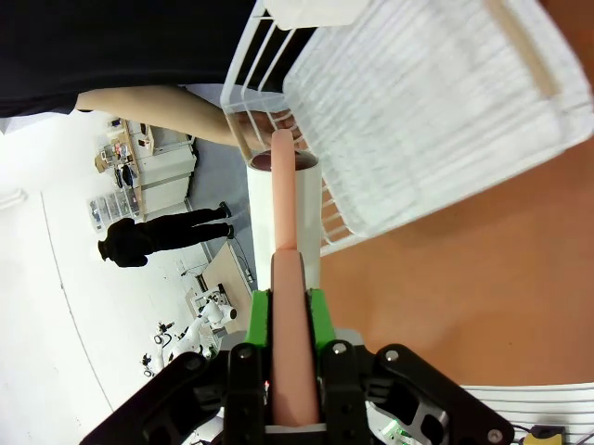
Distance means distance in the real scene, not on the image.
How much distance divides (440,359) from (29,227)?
589.6 cm

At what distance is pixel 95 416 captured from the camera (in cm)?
387.7

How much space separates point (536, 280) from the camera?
36.2 centimetres

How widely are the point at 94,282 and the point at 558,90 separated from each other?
5.546 m

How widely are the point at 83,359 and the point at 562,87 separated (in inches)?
221.53

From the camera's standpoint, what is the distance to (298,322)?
0.128 metres

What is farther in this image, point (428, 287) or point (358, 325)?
point (358, 325)

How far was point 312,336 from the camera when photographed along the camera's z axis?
0.123 metres

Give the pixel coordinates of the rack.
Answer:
[427,111]

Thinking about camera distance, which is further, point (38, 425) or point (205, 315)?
point (38, 425)

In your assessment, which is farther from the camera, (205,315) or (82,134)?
(82,134)

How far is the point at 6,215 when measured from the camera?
4058 mm

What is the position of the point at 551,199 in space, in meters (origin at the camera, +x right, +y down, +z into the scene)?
(0.304, -0.035, 0.319)

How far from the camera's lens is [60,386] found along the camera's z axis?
3.785 m

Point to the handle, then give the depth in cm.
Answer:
(286, 279), 15.1 cm

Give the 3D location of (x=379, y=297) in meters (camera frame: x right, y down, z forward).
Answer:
(0.168, 0.141, 0.669)

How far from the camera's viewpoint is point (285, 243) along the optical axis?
0.177m

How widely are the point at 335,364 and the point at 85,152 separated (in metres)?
5.719

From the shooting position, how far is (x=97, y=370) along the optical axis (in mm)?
4138
